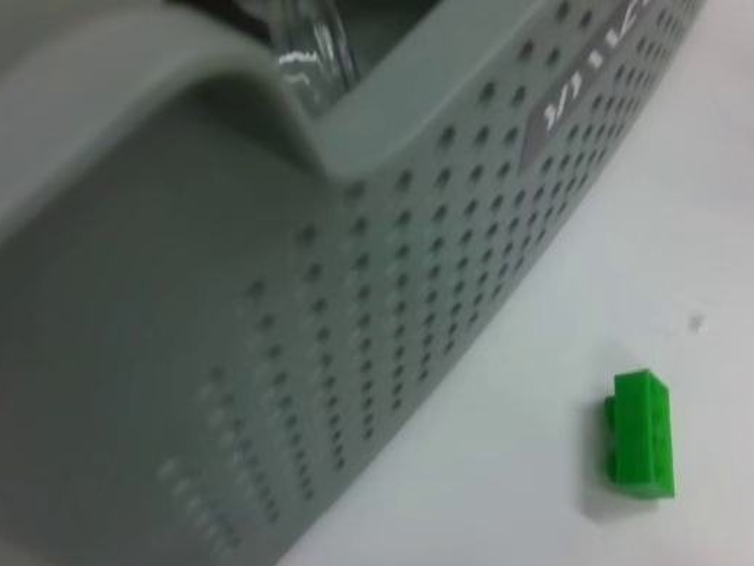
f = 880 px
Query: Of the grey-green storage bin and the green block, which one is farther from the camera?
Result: The green block
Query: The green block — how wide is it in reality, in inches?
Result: 0.6 inches
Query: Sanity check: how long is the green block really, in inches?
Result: 1.3 inches
